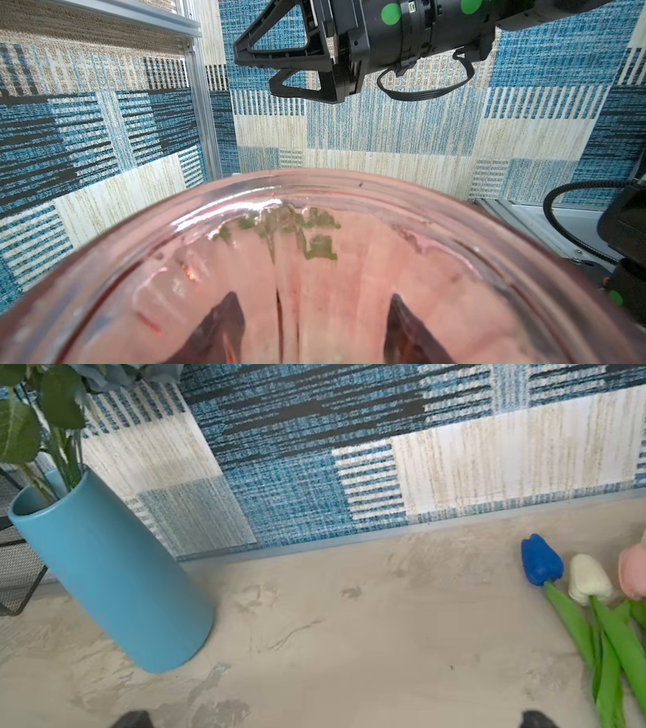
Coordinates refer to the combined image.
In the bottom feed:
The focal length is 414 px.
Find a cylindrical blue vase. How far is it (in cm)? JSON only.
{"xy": [115, 573], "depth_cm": 37.3}
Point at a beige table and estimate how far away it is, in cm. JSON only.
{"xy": [326, 625], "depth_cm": 44.0}
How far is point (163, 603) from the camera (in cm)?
41.3
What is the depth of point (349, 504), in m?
0.529
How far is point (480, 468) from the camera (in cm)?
47.8
